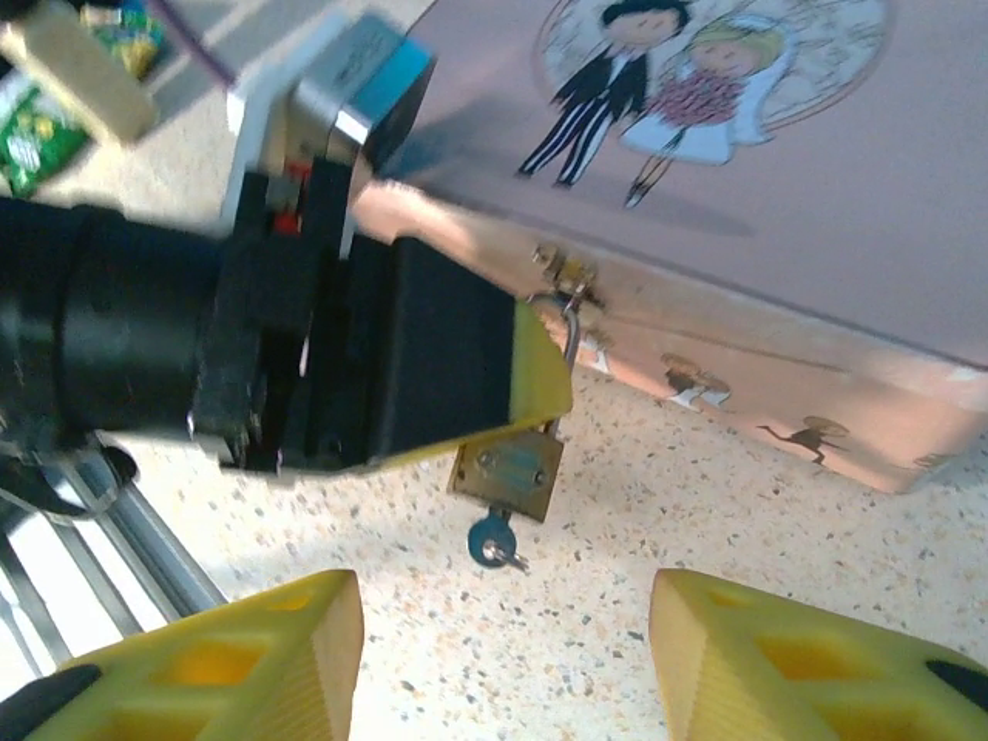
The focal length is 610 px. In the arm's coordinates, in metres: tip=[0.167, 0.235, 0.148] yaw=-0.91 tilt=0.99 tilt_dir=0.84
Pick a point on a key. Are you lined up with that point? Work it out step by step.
Key: pixel (493, 548)
Spot straight below the gripper: (610, 661)
Error right in the image ≈ -0.023 m
Error up in the image ≈ 0.026 m
Image right, in the arm's axes = (cos(yaw), sin(yaw)) = (cos(-0.91), sin(-0.91)) = (0.614, -0.790)
Image up, in the arm's axes = (-sin(yaw), cos(yaw)) = (0.790, 0.614)
Move = error right × image right + error up × image up = -0.023 × (0.614, -0.790) + 0.026 × (0.790, 0.614) = (0.006, 0.034) m
Target = tip + move = (0.167, 0.235) + (0.006, 0.034) = (0.173, 0.269) m
Distance to move = √(0.006² + 0.034²) = 0.035 m
Lined up (within 0.02 m)? 0.035 ≥ 0.02, so no
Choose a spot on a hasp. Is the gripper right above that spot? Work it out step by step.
Hasp: pixel (564, 278)
Spot straight below the gripper: (610, 661)
Error right in the image ≈ 0.004 m
Error up in the image ≈ 0.110 m
Image right, in the arm's axes = (cos(yaw), sin(yaw)) = (cos(-0.91), sin(-0.91)) = (0.614, -0.790)
Image up, in the arm's axes = (-sin(yaw), cos(yaw)) = (0.790, 0.614)
Move = error right × image right + error up × image up = 0.004 × (0.614, -0.790) + 0.110 × (0.790, 0.614) = (0.089, 0.064) m
Target = tip + move = (0.167, 0.235) + (0.089, 0.064) = (0.256, 0.299) m
Distance to move = √(0.089² + 0.064²) = 0.110 m
Lined up (within 0.02 m)? 0.110 ≥ 0.02, so no
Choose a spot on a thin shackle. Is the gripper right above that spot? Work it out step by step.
Thin shackle: pixel (576, 326)
Spot straight below the gripper: (610, 661)
Error right in the image ≈ 0.006 m (measured parallel to the ground, though from here the point appears left of the landing spot)
Error up in the image ≈ 0.096 m
Image right, in the arm's axes = (cos(yaw), sin(yaw)) = (cos(-0.91), sin(-0.91)) = (0.614, -0.790)
Image up, in the arm's axes = (-sin(yaw), cos(yaw)) = (0.790, 0.614)
Move = error right × image right + error up × image up = 0.006 × (0.614, -0.790) + 0.096 × (0.790, 0.614) = (0.080, 0.054) m
Target = tip + move = (0.167, 0.235) + (0.080, 0.054) = (0.247, 0.289) m
Distance to move = √(0.080² + 0.054²) = 0.097 m
Lined up (within 0.02 m)? 0.097 ≥ 0.02, so no
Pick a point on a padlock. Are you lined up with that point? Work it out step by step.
Padlock: pixel (510, 468)
Spot straight below the gripper: (610, 661)
Error right in the image ≈ -0.016 m
Error up in the image ≈ 0.048 m
Image right, in the arm's axes = (cos(yaw), sin(yaw)) = (cos(-0.91), sin(-0.91)) = (0.614, -0.790)
Image up, in the arm's axes = (-sin(yaw), cos(yaw)) = (0.790, 0.614)
Move = error right × image right + error up × image up = -0.016 × (0.614, -0.790) + 0.048 × (0.790, 0.614) = (0.028, 0.042) m
Target = tip + move = (0.167, 0.235) + (0.028, 0.042) = (0.195, 0.277) m
Distance to move = √(0.028² + 0.042²) = 0.050 m
Lined up (within 0.02 m)? 0.050 ≥ 0.02, so no
